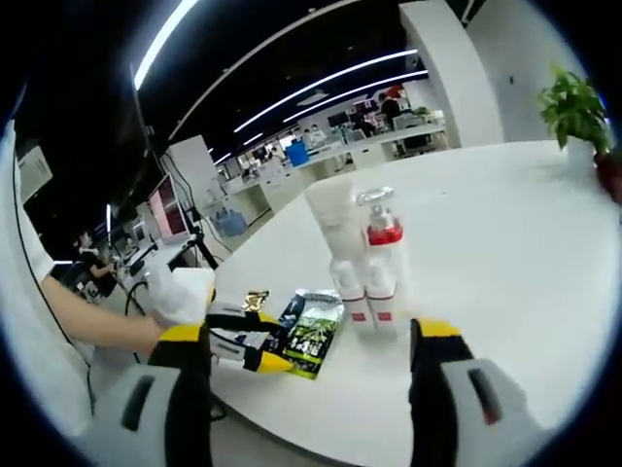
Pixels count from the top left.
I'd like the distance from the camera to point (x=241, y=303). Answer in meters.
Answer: Roughly 0.414 meters.
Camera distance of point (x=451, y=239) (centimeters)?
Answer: Roughly 31.1 centimeters.
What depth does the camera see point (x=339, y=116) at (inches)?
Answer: Roughly 189.3 inches.
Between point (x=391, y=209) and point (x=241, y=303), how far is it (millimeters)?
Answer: Roughly 367 millimeters.
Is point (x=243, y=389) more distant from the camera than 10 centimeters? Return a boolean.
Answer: True
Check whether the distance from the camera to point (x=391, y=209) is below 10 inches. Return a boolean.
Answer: True
